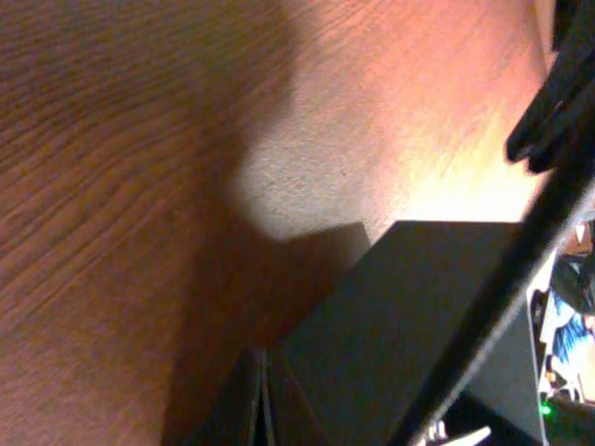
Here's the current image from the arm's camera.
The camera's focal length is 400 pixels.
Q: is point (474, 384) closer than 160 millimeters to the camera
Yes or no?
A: no
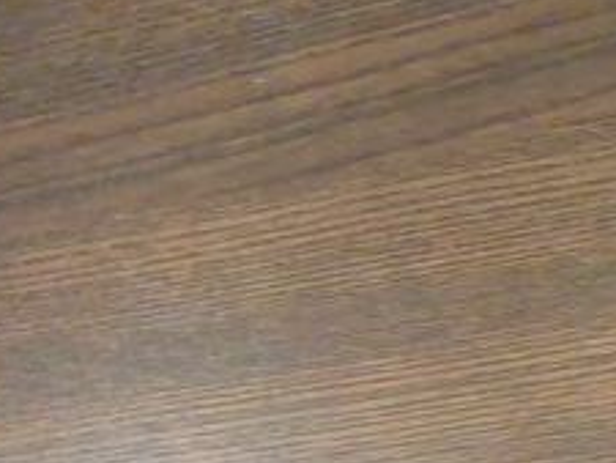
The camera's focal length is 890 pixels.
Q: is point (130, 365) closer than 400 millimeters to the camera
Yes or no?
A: yes
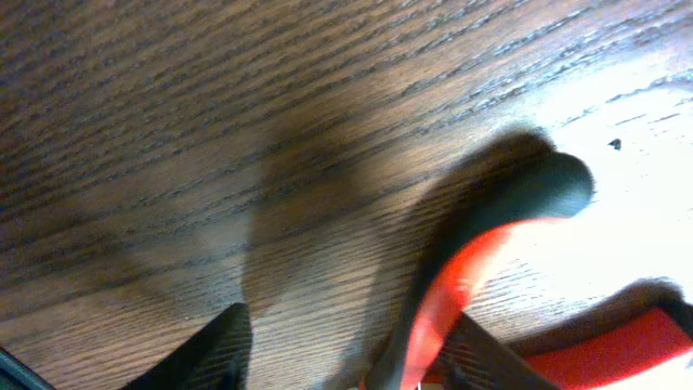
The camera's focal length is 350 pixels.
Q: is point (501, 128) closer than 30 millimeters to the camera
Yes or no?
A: no
